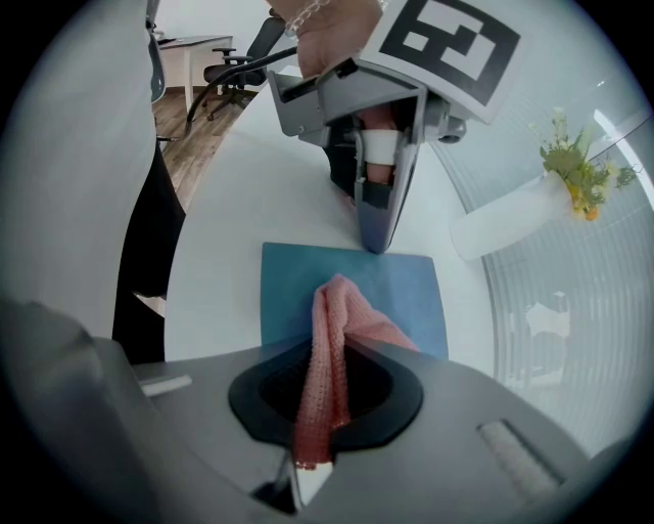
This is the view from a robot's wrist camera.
The real-world distance between the surface at <294, 312> and the pink cloth at pixel <342, 306> is approximately 37mm.
Of the surface at <294, 312> and the surface at <471, 263>, the one with the larger depth is the surface at <471, 263>.
The image puts the pink cloth at pixel <342, 306> at a depth of 117mm.
In this image, the depth of the surface at <367, 187> is roughly 101mm.
